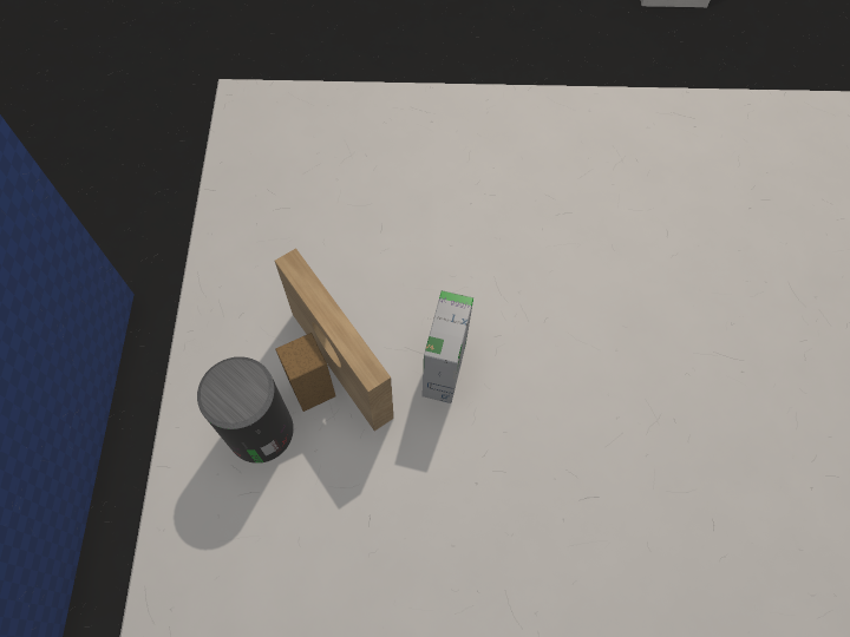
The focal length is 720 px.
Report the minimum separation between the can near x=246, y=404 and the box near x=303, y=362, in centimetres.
About 1.3 cm
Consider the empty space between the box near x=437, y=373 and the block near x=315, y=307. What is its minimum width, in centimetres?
About 3.7 cm
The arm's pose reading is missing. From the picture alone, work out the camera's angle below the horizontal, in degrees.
About 64 degrees
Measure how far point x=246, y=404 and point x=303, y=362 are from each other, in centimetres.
About 7.2 cm
